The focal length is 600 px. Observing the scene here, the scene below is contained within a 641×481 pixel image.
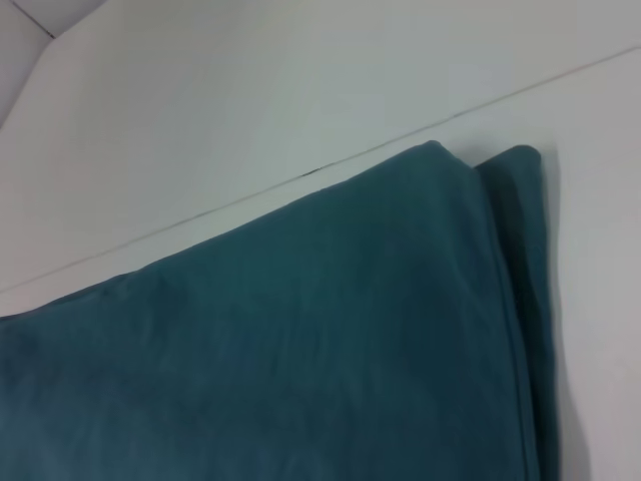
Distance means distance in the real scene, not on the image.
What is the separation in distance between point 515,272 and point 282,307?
150 mm

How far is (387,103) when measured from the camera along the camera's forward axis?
1.424ft

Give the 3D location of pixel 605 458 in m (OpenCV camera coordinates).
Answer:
(0.107, 0.083, 0.235)

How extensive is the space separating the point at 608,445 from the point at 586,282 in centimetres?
7.2

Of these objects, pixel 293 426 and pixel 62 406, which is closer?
pixel 293 426

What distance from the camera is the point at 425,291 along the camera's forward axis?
31.6 cm

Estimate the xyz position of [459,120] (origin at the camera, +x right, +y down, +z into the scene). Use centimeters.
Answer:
(8.3, -7.6, 38.0)

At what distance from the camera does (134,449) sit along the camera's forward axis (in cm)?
39.8

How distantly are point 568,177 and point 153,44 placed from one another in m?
0.640

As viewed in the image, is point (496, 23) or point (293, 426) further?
point (496, 23)

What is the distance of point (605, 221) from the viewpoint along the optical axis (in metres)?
0.286

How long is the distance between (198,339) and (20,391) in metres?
0.211

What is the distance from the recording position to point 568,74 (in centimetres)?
34.8

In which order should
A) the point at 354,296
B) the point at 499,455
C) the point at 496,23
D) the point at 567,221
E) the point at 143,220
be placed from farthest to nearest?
1. the point at 143,220
2. the point at 496,23
3. the point at 354,296
4. the point at 567,221
5. the point at 499,455

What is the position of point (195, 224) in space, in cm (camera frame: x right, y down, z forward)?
(-10.8, -1.4, 50.3)

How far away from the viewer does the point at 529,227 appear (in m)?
0.304

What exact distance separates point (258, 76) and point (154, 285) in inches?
8.72

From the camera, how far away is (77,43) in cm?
103.0

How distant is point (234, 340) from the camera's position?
396 mm

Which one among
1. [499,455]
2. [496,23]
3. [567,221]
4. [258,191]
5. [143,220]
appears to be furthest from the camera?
[143,220]

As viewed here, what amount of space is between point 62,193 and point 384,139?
1.508 feet

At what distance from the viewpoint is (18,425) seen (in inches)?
19.56
